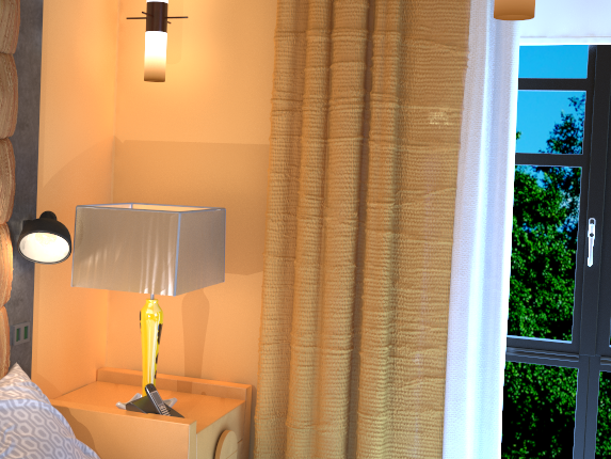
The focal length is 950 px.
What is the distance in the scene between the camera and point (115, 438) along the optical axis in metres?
3.39

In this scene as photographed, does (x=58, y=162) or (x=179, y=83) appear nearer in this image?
(x=58, y=162)

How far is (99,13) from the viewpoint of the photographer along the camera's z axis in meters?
3.91

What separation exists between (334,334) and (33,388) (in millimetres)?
1143

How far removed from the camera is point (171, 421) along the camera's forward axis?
3.33 metres

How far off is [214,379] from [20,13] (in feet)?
5.64

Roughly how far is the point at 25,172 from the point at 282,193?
994 millimetres

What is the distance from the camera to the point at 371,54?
3.64 m

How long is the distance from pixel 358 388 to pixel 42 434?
1.25 metres

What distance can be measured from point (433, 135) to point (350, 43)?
1.52 ft

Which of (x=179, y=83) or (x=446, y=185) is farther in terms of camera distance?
(x=179, y=83)

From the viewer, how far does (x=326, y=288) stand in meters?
3.65

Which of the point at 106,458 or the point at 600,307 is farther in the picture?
the point at 600,307

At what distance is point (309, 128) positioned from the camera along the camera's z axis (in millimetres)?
3629

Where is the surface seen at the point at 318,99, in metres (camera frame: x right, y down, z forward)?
(0.05, -0.50, 3.62)

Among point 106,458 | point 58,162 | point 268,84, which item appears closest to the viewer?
point 106,458

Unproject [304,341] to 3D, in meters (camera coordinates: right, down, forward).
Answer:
(-0.01, 0.43, 3.68)

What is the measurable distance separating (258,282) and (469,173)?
1.00 meters

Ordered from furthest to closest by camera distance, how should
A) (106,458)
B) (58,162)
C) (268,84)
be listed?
(268,84)
(58,162)
(106,458)

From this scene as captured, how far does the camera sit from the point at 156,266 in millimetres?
3317

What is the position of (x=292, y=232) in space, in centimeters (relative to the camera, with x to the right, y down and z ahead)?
(-5, 1, 375)

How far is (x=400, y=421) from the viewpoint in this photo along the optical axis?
3.68m

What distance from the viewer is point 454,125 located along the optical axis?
356 centimetres
